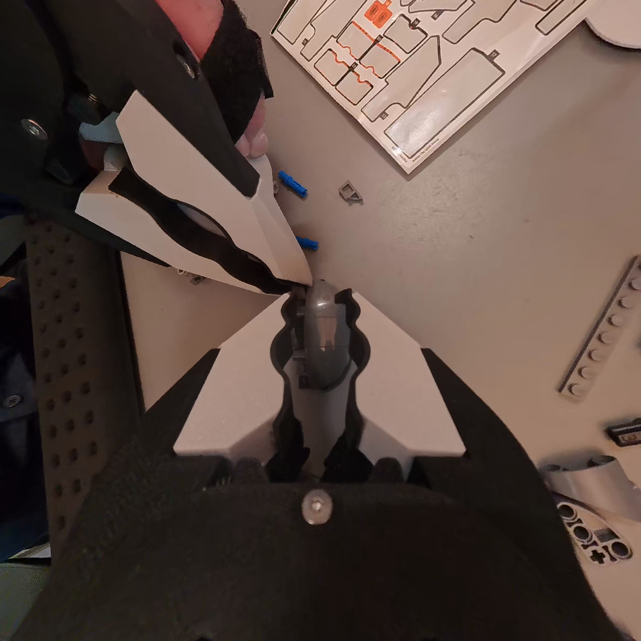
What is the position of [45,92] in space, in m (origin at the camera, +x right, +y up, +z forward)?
(-0.074, 0.061, 0.073)

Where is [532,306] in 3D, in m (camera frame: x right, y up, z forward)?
(0.098, 0.007, 0.124)

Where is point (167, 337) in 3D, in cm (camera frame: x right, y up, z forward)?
(-11.6, -1.3, 20.4)

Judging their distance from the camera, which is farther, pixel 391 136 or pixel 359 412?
pixel 391 136

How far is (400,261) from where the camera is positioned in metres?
0.148

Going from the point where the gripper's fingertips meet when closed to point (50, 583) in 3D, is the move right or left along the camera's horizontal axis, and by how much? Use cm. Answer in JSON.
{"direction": "left", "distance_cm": 4.4}

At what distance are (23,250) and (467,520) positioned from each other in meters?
0.748

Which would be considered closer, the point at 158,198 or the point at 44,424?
the point at 158,198

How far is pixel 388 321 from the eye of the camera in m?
0.108

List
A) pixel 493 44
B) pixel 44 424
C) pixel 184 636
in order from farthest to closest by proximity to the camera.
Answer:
pixel 44 424 → pixel 493 44 → pixel 184 636

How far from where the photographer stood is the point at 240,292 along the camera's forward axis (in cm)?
18.4

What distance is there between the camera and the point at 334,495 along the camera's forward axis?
51mm

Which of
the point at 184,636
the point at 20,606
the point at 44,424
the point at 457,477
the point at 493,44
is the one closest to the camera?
the point at 184,636

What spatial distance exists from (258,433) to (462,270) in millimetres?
124

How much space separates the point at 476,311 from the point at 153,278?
229 millimetres

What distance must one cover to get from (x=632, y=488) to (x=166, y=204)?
21.5 centimetres

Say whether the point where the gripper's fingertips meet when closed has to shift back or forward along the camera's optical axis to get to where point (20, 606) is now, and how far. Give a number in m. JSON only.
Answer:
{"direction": "forward", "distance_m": 0.207}

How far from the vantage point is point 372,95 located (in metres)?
0.158

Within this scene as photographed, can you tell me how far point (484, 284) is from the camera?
0.132 m

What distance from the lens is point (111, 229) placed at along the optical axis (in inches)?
4.56

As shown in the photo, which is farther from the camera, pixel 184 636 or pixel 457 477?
pixel 457 477

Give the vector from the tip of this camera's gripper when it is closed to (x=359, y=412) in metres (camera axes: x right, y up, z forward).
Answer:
(0.010, -0.039, -0.081)

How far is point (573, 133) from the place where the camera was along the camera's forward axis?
0.125m

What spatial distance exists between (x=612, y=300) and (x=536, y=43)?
128mm

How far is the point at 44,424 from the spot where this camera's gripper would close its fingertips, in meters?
0.247

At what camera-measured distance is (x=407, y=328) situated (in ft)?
0.470
